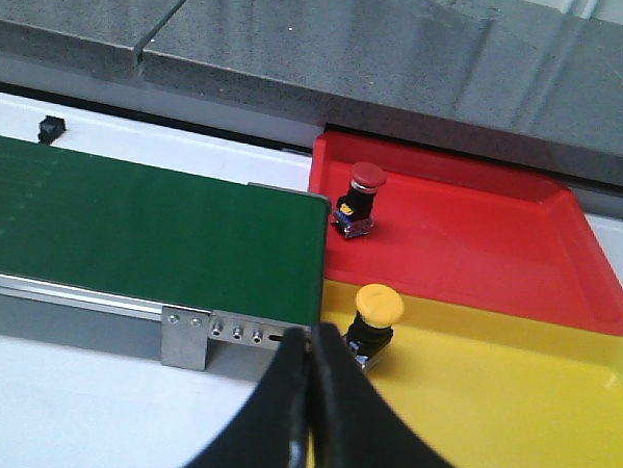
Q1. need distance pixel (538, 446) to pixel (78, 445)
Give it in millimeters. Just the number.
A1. 335

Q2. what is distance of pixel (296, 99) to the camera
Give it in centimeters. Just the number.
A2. 59

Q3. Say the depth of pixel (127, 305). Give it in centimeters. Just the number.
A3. 36

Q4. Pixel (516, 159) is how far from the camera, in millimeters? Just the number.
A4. 615

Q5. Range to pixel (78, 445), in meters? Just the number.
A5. 0.34

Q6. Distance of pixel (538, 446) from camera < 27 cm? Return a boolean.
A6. False

